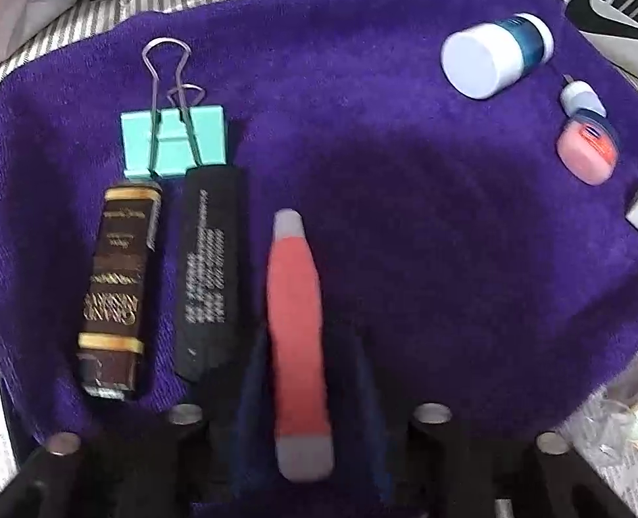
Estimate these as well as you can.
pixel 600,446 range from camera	12.6 centimeters
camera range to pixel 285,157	16.1 centimeters
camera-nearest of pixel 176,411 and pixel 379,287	pixel 176,411
